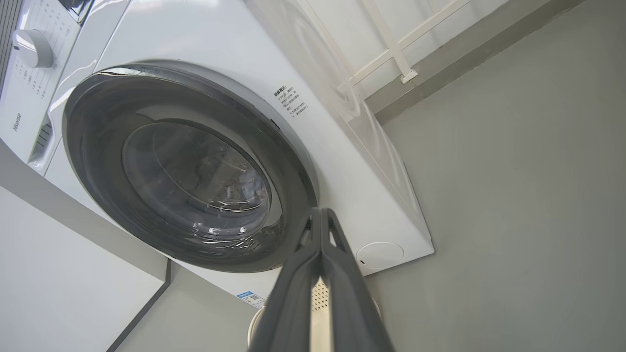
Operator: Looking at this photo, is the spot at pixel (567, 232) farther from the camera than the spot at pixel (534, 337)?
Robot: yes
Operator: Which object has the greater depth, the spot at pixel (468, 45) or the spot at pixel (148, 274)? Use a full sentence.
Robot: Of the spot at pixel (468, 45) and the spot at pixel (148, 274), the more remote from the camera is the spot at pixel (148, 274).
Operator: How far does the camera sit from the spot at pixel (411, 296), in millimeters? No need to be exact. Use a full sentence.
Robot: The spot at pixel (411, 296) sits 499 mm from the camera.
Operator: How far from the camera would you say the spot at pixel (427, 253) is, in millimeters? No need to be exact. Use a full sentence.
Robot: From where the picture was taken, the spot at pixel (427, 253) is about 507 mm away.
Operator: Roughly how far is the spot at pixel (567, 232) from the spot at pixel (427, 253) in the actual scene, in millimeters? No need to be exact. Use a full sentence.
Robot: The distance from the spot at pixel (567, 232) to the spot at pixel (427, 253) is 233 mm.
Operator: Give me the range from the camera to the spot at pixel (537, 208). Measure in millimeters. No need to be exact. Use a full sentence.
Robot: From the lens, the spot at pixel (537, 208) is about 451 mm away.
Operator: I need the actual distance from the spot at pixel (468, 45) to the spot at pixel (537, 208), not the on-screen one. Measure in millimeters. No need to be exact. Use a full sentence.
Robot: As the crow flies, the spot at pixel (468, 45) to the spot at pixel (537, 208) is 804 mm.
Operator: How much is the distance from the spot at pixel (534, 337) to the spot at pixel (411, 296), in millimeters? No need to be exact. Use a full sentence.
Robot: The distance separating the spot at pixel (534, 337) and the spot at pixel (411, 296) is roughly 203 mm.
